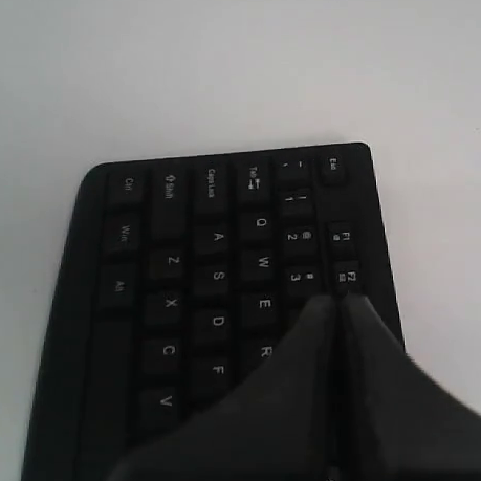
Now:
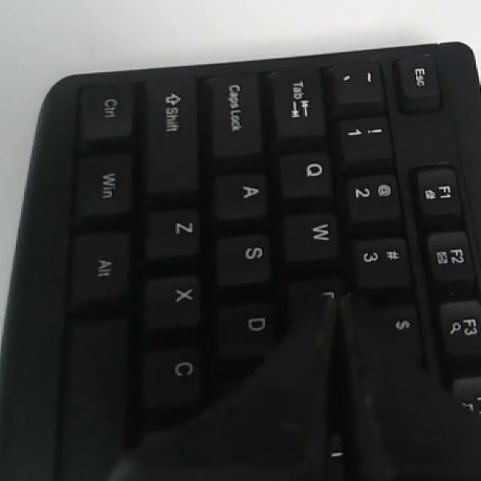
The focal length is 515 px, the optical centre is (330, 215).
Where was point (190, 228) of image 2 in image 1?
[177, 260]
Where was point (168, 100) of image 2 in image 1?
[167, 178]
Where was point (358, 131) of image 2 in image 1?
[292, 198]
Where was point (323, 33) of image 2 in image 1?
[275, 135]
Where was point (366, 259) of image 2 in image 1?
[292, 278]
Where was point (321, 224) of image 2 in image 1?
[264, 257]
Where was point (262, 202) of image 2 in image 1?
[225, 243]
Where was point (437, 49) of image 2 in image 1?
[346, 147]
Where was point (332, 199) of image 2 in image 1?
[272, 241]
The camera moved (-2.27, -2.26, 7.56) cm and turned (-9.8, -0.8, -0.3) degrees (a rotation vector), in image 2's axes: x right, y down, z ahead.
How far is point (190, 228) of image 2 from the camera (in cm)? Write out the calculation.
Same point in image 1: (177, 260)
Lens distortion: small
Without the rotation = (177, 260) rotated by (9.8, 0.8, 0.3) degrees = (185, 171)
Parallax in y = 171 - 228 = -57 px
Pixels from centre = 171 - 215 = -44 px
Depth = (focal length * move down - pixels from centre * move ahead) / parallax = (515 * (-2.26) - (-44) * 7.56) / (-57) = (-1163.9 - (-332.64)) / (-57) = -831.26 / (-57) = 14.6 cm
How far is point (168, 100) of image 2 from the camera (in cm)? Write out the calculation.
Same point in image 1: (167, 178)
Lens distortion: small
Without the rotation = (167, 178) rotated by (9.8, 0.8, 0.3) degrees = (171, 87)
Parallax in y = 87 - 100 = -13 px
Pixels from centre = 87 - 215 = -128 px
Depth = (focal length * move down - pixels from centre * move ahead) / parallax = (515 * (-2.26) - (-128) * 7.56) / (-13) = (-1163.9 - (-967.68)) / (-13) = -196.22 / (-13) = 15.1 cm
